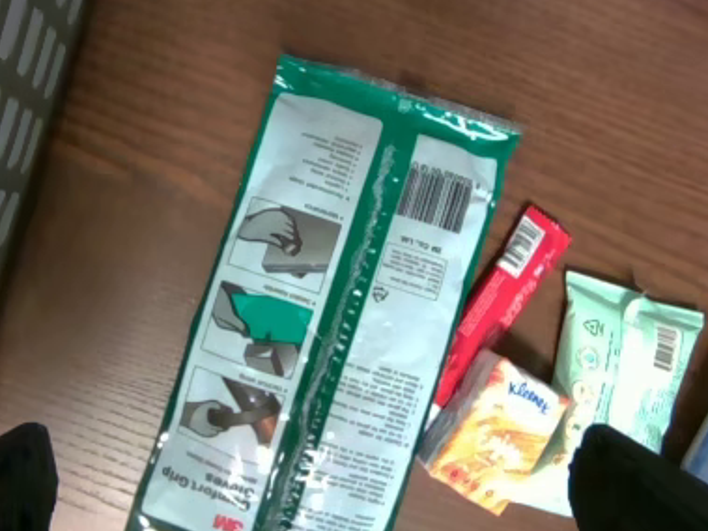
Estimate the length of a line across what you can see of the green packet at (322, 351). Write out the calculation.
Actual span ≈ 13.1 cm
Opposite edges: (199, 311), (433, 388)
Apparent span = √((433 - 199)² + (388 - 311)²) = 246 px
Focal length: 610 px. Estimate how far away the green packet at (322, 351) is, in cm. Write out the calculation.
Distance = focal length · actual span / apparent span = 610 · 13.1 / 246 = 32.5 cm
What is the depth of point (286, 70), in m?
0.332
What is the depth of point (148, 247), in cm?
33.4
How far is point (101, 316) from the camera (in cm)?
33.2
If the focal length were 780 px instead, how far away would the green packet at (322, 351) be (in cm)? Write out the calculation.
Distance = focal length · actual span / apparent span = 780 · 13.1 / 246 = 41.5 cm
